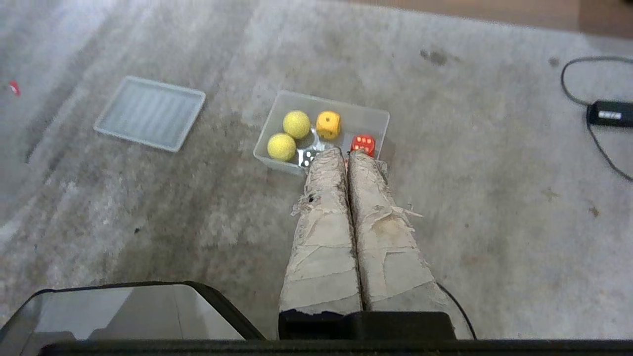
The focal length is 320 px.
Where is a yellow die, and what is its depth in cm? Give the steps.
Position in the image: (328, 120)
Edges: (326, 139), (330, 111)
Size in pixels = sqrt((330 - 326)**2 + (139 - 111)**2) = 28 px
Actual size ~ 6.5 cm
Distance from the camera = focal length * actual size / size in pixels = 320 * 6.5 / 28 = 74.3 cm
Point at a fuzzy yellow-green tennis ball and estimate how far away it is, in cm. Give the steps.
Position in the image: (295, 120)
Edges: (285, 116), (308, 131)
Size in pixels = sqrt((308 - 285)**2 + (131 - 116)**2) = 27 px
Actual size ~ 6.6 cm
Distance from the camera = focal length * actual size / size in pixels = 320 * 6.6 / 27 = 78.2 cm
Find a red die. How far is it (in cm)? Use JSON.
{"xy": [363, 142], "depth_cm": 69.9}
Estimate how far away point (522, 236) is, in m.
0.650
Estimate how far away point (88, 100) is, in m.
0.902
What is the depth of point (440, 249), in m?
0.652
